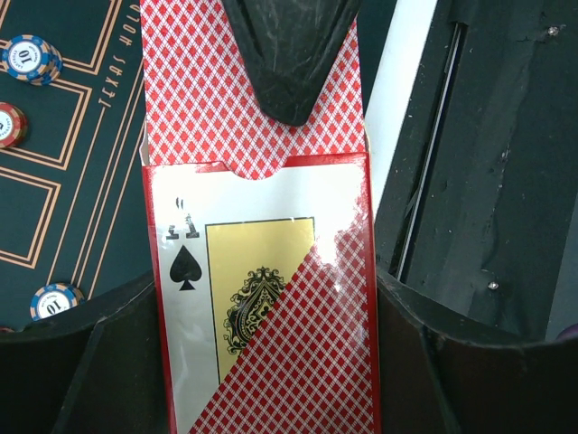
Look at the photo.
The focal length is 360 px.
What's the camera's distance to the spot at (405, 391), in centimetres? Looks like 7.9cm.
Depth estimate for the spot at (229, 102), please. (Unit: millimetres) 102mm or so.
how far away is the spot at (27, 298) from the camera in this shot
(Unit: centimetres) It's about 31.1cm away.
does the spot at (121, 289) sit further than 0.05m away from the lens Yes
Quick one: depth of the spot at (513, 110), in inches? That's 12.7in.
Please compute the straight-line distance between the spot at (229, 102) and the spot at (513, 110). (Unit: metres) ~0.323m
